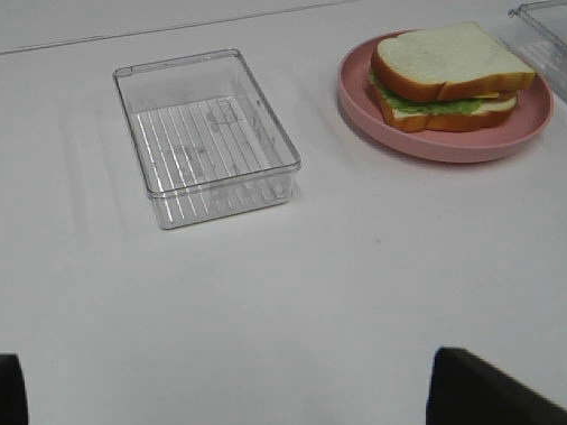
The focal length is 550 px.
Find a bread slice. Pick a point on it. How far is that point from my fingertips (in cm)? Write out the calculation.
Where the fingertips would meet: at (226, 389), depth ≈ 12.1 cm
Bread slice: at (448, 62), depth ≈ 53.9 cm
Ahead = object depth - fingertip depth = 53.9 - 12.1 = 41.8 cm
Right of the fingertips ≈ 21.5 cm
Down from the fingertips ≈ -20.8 cm
Total distance = √(ahead² + right² + down²) = √(41.8² + 21.5² + (-20.8)²) = 51.4 cm
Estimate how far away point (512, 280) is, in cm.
43.9
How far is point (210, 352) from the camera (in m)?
0.401
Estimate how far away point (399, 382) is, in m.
0.383
